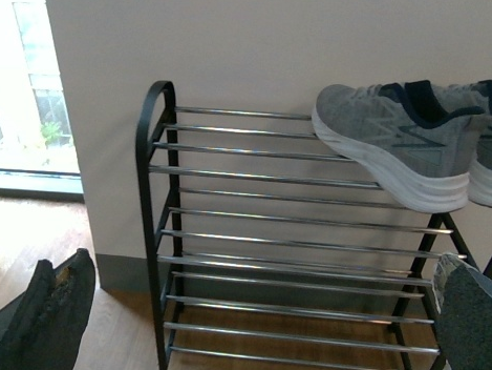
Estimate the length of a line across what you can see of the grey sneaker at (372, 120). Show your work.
Actual size ~ 18.2 cm
Edge pixels: (320, 94), (467, 169)
Apparent size = sqrt((467 - 320)**2 + (169 - 94)**2) = 165 px
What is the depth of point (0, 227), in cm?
115.5
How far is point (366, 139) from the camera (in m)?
0.450
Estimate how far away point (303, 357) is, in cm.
81.4
